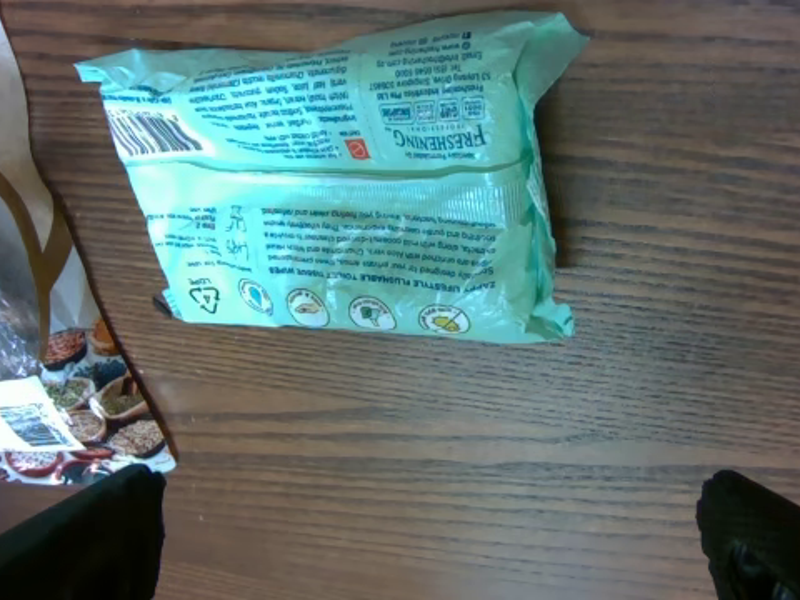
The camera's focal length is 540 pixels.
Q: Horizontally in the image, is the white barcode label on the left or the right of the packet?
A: Left
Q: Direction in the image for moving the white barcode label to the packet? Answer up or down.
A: Up
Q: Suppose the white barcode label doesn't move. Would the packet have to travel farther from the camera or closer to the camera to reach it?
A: Farther
